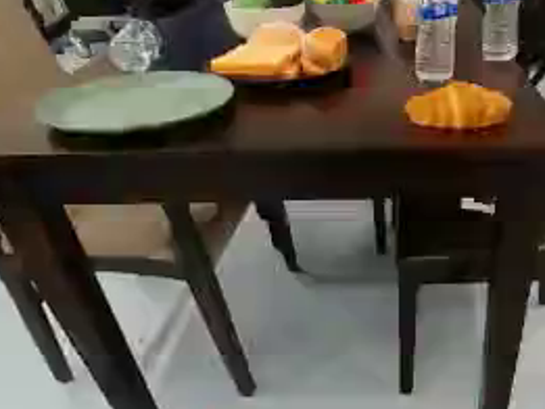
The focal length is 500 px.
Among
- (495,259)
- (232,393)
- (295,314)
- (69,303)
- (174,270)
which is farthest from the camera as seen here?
(295,314)

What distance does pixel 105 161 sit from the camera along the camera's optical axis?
2.269ft

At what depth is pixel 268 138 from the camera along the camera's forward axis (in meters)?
0.68

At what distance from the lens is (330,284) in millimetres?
1514

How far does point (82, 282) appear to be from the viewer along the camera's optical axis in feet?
2.65

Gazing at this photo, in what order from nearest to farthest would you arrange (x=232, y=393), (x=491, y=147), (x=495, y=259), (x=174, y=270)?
(x=491, y=147) → (x=495, y=259) → (x=174, y=270) → (x=232, y=393)

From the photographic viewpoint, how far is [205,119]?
754 mm

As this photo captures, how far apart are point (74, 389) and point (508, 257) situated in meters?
1.12

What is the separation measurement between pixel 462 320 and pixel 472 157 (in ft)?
2.70

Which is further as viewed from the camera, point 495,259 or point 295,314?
point 295,314

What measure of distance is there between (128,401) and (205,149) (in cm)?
51.0

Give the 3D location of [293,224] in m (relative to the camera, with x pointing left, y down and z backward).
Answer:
(-0.077, 0.073, -1.868)

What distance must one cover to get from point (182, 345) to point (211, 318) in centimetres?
39.0

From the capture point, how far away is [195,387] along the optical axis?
1245 mm

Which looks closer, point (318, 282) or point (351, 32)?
point (351, 32)

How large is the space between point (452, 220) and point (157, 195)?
57.3cm

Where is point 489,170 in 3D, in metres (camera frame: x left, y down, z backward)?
(-0.263, -0.047, -0.594)

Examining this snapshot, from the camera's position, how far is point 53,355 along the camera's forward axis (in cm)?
130.5

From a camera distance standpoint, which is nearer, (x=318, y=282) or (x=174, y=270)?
(x=174, y=270)

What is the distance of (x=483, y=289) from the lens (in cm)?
135.9

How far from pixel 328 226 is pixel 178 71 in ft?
3.17

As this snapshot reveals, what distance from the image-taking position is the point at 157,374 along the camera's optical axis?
4.296 ft

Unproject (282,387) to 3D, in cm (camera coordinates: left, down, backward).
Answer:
(-1.7, 43.6, -118.8)
